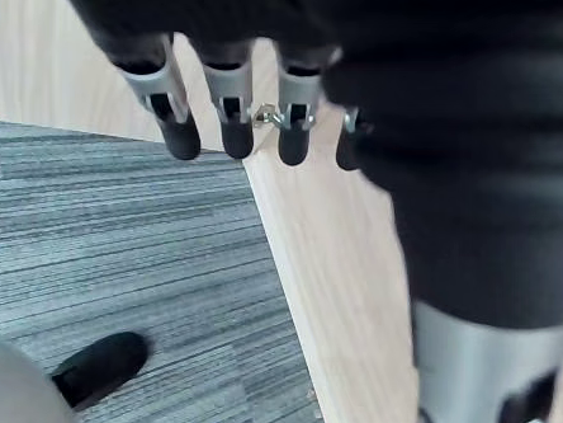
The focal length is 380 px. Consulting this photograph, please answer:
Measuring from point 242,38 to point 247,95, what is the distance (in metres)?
0.08

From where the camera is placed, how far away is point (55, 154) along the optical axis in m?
0.58

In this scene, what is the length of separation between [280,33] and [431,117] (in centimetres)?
3.5

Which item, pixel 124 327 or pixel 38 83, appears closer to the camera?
pixel 38 83

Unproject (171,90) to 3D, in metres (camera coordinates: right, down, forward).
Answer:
(-0.036, -0.040, 0.131)

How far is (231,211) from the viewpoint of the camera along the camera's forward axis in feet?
2.20

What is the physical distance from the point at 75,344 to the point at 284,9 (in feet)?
1.84

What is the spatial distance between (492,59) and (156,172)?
64.0 cm

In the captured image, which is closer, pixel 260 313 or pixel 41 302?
pixel 41 302

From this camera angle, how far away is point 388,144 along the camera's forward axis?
52 mm

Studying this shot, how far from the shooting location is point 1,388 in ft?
0.58

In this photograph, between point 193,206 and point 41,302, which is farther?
point 193,206

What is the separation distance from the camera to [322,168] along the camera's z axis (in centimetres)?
71.3

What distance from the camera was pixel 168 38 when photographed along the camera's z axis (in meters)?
0.10

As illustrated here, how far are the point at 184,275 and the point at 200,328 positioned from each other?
3.37 inches

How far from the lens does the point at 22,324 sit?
19.28 inches

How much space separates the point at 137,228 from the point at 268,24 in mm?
574

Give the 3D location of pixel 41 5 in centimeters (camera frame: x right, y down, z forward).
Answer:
(-21.0, -17.9, 35.5)

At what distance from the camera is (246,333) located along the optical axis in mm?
606

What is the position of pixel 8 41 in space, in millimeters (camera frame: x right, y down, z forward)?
(-261, -162, 387)

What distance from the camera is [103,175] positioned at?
1.960 ft

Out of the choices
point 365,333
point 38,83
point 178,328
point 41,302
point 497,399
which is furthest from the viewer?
point 365,333

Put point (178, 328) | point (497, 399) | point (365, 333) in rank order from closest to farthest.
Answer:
point (497, 399)
point (178, 328)
point (365, 333)
